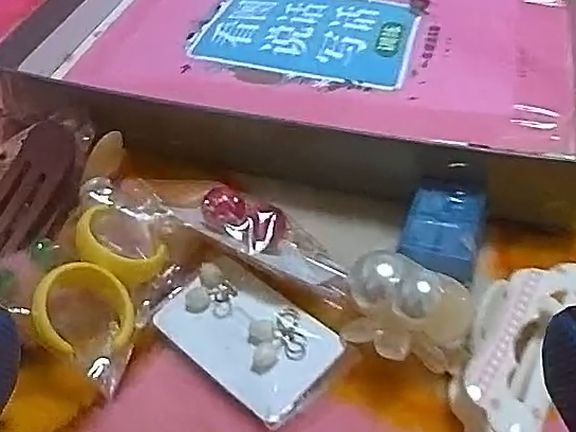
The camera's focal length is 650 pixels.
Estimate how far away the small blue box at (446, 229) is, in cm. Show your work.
Physical size: about 3.1 cm
Edge pixels: (405, 219), (482, 239)
Size in the image = sqrt((482 - 405)^2 + (239 - 219)^2) = 80 px
Depth = focal length * physical size / size in the image = 650 * 3.1 / 80 = 25.2 cm
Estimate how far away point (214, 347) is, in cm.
22.1
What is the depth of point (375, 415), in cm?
20.3
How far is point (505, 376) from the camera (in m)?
0.19
